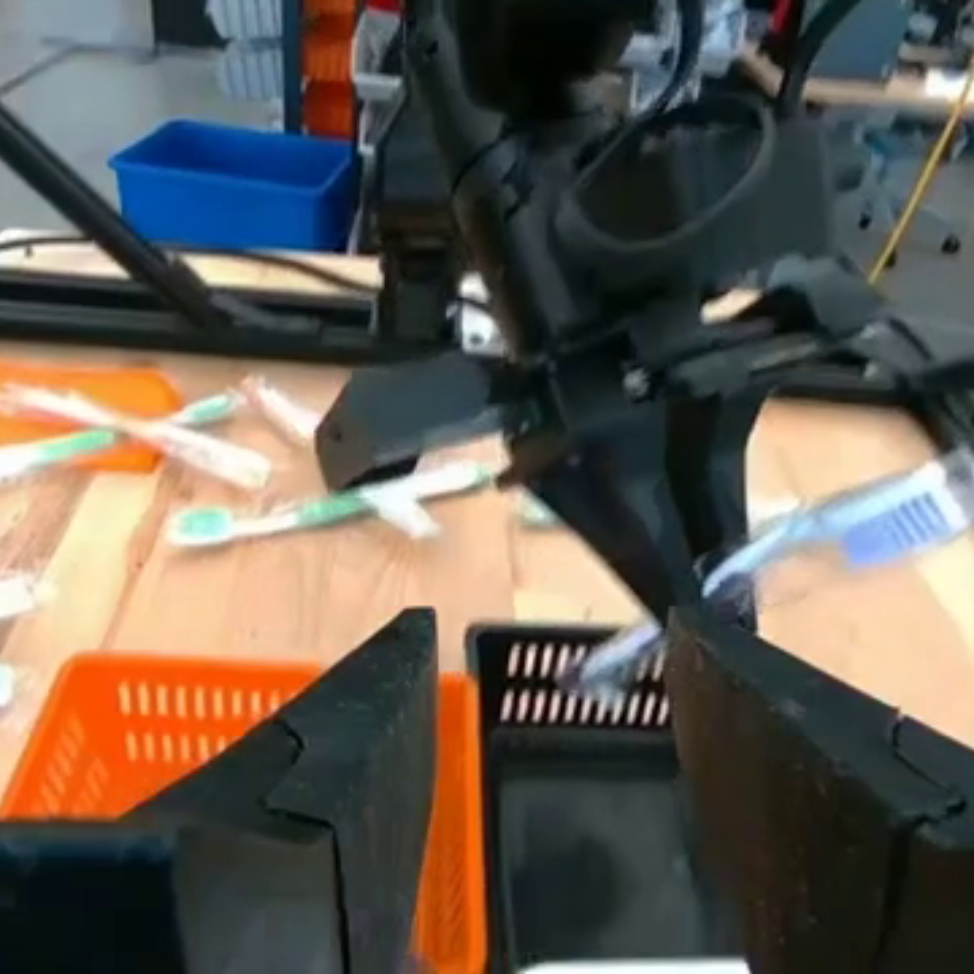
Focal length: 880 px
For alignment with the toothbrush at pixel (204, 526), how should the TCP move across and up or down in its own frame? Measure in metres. 0.148 meters to the left / 0.123 meters down
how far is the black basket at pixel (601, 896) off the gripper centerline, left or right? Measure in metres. 0.040 meters to the right
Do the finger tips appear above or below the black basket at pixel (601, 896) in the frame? above
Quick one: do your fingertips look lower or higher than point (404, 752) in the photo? higher
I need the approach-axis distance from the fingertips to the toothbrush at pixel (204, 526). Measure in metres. 0.328 meters
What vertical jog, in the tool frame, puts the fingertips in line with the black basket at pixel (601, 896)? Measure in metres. 0.199 meters down
